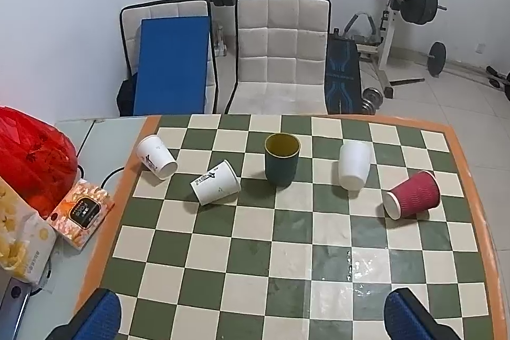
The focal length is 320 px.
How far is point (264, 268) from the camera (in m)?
0.62
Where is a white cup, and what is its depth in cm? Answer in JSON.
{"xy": [153, 153], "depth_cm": 71.1}
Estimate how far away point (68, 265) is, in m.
0.62
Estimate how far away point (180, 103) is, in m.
1.26
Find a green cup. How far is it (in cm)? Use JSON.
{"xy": [281, 146], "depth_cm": 68.3}
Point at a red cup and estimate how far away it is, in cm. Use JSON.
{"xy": [419, 193], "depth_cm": 62.8}
